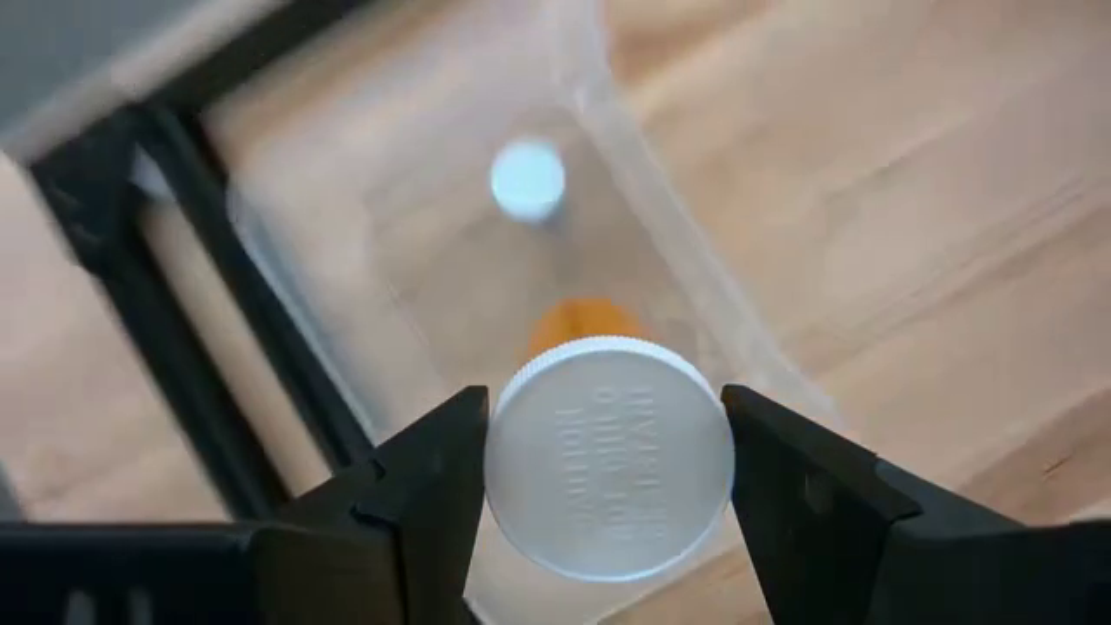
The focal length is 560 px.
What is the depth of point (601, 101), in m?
0.272
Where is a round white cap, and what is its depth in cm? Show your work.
Position in the image: (526, 172)
Endpoints: (527, 141), (527, 223)
Span in pixels = 223 - 141 = 82 px
Real span ≈ 3.0 cm
Depth = focal length × real span / span in pixels = 560 × 3.0 / 82 = 20.5 cm
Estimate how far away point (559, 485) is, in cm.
10.2
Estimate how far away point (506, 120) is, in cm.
27.6
